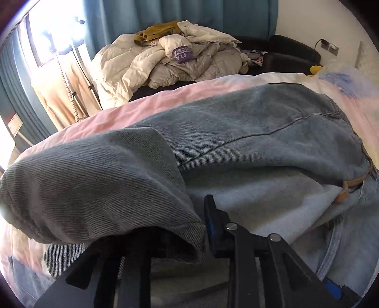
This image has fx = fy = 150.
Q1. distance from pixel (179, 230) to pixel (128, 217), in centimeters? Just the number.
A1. 2.9

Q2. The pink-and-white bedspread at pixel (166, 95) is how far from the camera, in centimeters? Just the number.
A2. 24.6

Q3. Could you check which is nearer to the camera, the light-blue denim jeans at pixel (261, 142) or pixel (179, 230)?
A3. pixel (179, 230)

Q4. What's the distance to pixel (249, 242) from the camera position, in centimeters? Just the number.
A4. 6.4

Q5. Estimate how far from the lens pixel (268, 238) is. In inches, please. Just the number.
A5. 2.7

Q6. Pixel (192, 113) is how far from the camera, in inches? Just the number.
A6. 7.1

